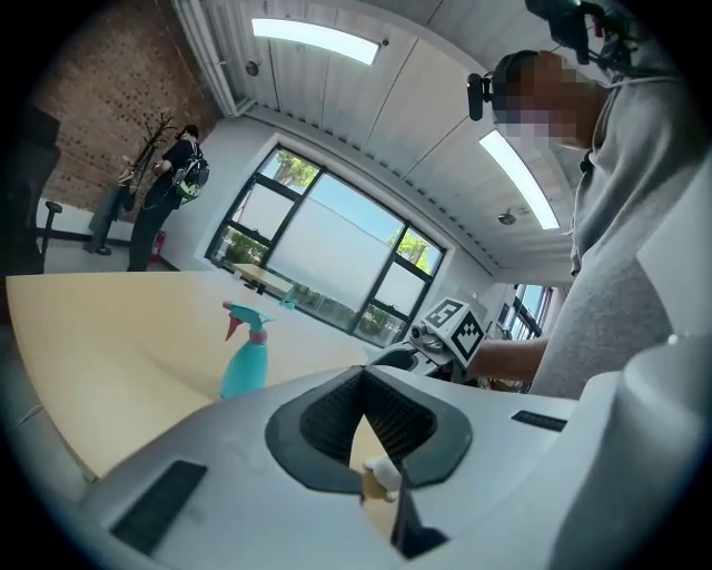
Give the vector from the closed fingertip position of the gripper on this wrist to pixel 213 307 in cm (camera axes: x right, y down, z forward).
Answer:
(-51.2, 2.6, 35.6)

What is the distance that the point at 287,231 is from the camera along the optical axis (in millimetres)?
2394

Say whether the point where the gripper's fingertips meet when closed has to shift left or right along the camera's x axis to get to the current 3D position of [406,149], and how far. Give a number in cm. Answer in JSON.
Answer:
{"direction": "right", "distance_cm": 56.4}

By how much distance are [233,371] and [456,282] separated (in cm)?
324.0

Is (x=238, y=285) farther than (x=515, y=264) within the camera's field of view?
No

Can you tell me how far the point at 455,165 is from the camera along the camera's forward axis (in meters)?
1.582

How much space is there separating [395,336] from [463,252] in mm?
2004

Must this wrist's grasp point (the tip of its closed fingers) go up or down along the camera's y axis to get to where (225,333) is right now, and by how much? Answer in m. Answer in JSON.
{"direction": "down", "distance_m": 0.086}

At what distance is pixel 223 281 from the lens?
0.740 m

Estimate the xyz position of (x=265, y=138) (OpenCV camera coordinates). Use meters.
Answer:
(-1.406, -2.160, 1.821)

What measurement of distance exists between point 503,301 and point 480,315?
1495 millimetres

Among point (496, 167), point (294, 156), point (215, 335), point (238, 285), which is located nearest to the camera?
point (215, 335)

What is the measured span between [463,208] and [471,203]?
0.185 metres

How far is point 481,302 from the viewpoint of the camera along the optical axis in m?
2.995

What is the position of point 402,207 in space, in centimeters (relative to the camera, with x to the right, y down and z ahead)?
(66.1, -123.0, 250.8)

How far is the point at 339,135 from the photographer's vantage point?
1931 mm

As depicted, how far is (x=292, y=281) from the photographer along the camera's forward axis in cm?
248.5

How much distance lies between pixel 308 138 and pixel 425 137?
163.2cm

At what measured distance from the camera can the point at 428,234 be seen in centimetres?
284.3

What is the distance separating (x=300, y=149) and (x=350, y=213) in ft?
4.255

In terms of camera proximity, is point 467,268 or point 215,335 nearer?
point 215,335

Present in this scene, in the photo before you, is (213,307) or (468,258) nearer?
(213,307)

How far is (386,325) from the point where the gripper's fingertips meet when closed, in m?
2.910

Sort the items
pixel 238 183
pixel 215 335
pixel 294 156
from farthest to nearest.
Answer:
pixel 294 156 > pixel 238 183 > pixel 215 335

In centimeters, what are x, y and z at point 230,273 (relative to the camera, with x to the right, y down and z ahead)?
(-191.5, -16.8, 212.7)

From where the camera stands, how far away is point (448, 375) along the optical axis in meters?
0.202

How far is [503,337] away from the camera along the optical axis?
2725mm
